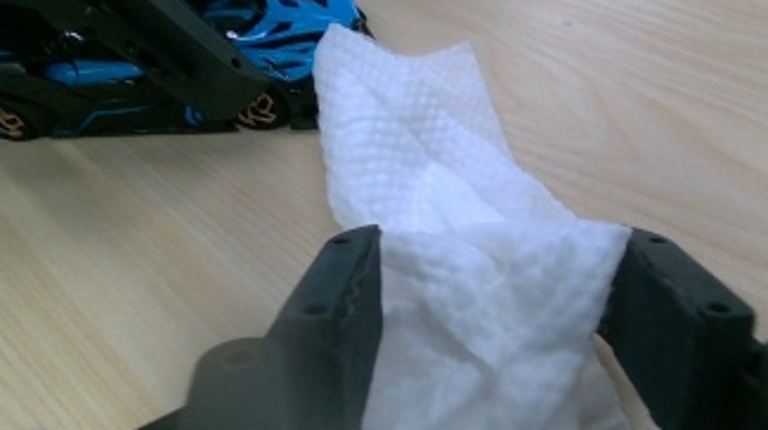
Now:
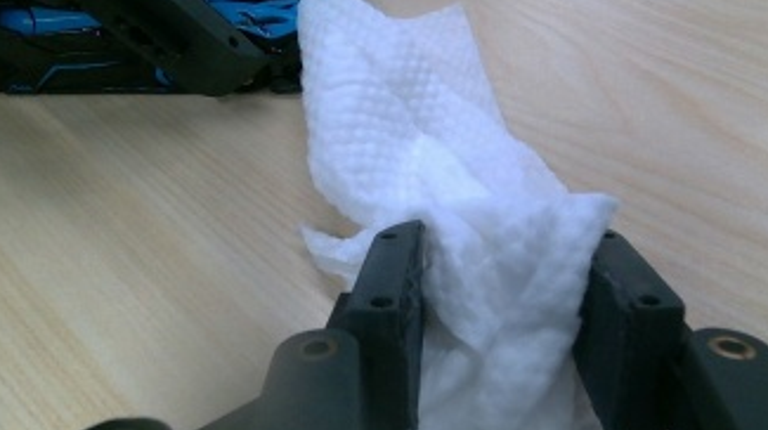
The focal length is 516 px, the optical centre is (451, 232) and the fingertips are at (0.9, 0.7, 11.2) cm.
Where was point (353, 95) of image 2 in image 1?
[364, 130]
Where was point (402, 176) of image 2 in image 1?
[415, 202]
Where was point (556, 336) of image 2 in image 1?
[570, 356]
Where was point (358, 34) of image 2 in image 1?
[370, 75]
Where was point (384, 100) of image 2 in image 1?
[393, 132]
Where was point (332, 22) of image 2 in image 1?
[344, 66]
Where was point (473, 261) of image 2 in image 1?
[486, 281]
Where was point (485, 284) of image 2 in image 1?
[498, 304]
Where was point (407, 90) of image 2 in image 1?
[418, 125]
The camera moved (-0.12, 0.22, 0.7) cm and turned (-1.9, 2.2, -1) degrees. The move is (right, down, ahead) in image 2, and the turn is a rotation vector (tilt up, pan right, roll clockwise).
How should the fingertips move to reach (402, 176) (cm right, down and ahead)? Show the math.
Match in image 1: (415, 202)
Lens distortion: small
With the camera's turn undone = (415, 202) rotated by (1.9, -2.2, 1) degrees = (396, 184)
Shift in y = 184 − 176 = 8 px, too small to triangulate
Depth by eye ≈ 10.8 cm
Right of the camera = (x − centre x) × depth / focal length = (402 − 451) × 10.8 / 516 = -1.0 cm
Down from the camera = (y − centre y) × depth / focal length = (176 − 232) × 10.8 / 516 = -1.2 cm
From the fingertips = (right, down, depth) − fingertips = (-1.0, -1.2, 10.8) − (0.9, 0.7, 11.2) = (-1.9, -1.9, -0.4) cm
Is that point where the fingertips would close? no
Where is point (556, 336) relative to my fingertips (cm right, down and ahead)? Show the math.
Match in image 1: (570, 356)
Lens distortion: small
With the camera's turn undone = (570, 356) rotated by (1.9, -2.2, 1) degrees = (547, 339)
Shift in x = 547 − 556 = -9 px, too small to triangulate
Depth by eye ≈ 8.3 cm
Right of the camera = (x − centre x) × depth / focal length = (556 − 451) × 8.3 / 516 = 1.7 cm
Down from the camera = (y − centre y) × depth / focal length = (336 − 232) × 8.3 / 516 = 1.7 cm
From the fingertips = (right, down, depth) − fingertips = (1.7, 1.7, 8.3) − (0.9, 0.7, 11.2) = (0.8, 1.0, -2.9) cm
Is that point where the fingertips would close? maybe
